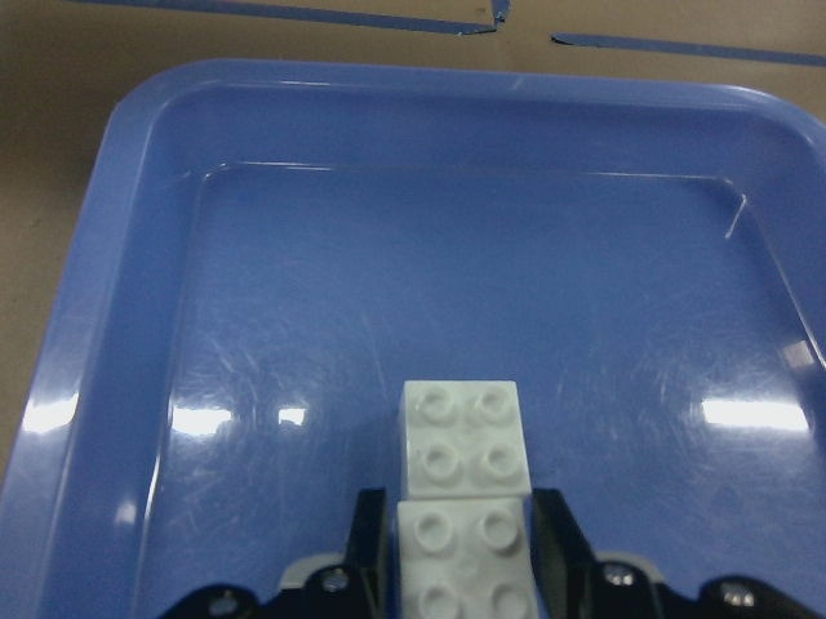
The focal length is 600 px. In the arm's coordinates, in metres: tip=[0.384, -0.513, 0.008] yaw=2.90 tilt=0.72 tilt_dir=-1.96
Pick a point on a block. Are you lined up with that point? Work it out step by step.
Block: pixel (462, 450)
Going straight down, the gripper lands at: (459, 525)
Gap right in the picture ~ 0.000 m
Gap up in the picture ~ 0.016 m
Picture right, in the arm's axes = (cos(yaw), sin(yaw)) = (cos(2.90), sin(2.90)) = (-0.971, 0.239)
Picture up, in the arm's axes = (-sin(yaw), cos(yaw)) = (-0.239, -0.971)
Move = gap right * picture right + gap up * picture up = 0.000 * (-0.971, 0.239) + 0.016 * (-0.239, -0.971) = (-0.004, -0.016) m
New position = tip + move = (0.384, -0.513) + (-0.004, -0.016) = (0.380, -0.529) m
Distance to move = sqrt((-0.004)**2 + (-0.016)**2) = 0.016 m
Lined up (within 0.02 m)? 0.016 < 0.02, so yes
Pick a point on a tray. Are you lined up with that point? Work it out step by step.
Tray: pixel (307, 237)
Going straight down, the gripper lands at: (459, 525)
Gap right in the picture ~ -0.048 m
Gap up in the picture ~ 0.100 m
Picture right, in the arm's axes = (cos(yaw), sin(yaw)) = (cos(2.90), sin(2.90)) = (-0.971, 0.239)
Picture up, in the arm's axes = (-sin(yaw), cos(yaw)) = (-0.239, -0.971)
Move = gap right * picture right + gap up * picture up = -0.048 * (-0.971, 0.239) + 0.100 * (-0.239, -0.971) = (0.023, -0.109) m
New position = tip + move = (0.384, -0.513) + (0.023, -0.109) = (0.407, -0.622) m
Distance to move = sqrt(0.023**2 + (-0.109)**2) = 0.111 m
Lined up (within 0.02 m)? 0.111 >= 0.02, so no
